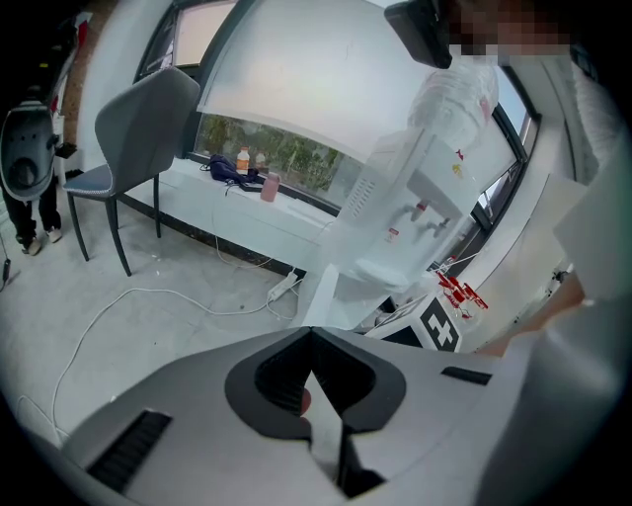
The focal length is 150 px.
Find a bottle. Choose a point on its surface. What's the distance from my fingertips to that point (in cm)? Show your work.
Where the fingertips would meet: at (325, 322), depth ~ 11.0 cm
Bottle: at (271, 187), depth ~ 67.6 cm
Ahead = object depth - fingertip depth = 67.6 - 11.0 = 56.6 cm
Right of the fingertips ~ -22.2 cm
Down from the fingertips ~ -37.8 cm
Distance = sqrt(ahead**2 + right**2 + down**2) = sqrt(56.6**2 + (-22.2)**2 + (-37.8)**2) = 71.6 cm
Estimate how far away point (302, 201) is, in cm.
92.8
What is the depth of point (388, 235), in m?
0.406
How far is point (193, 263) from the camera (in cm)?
66.2
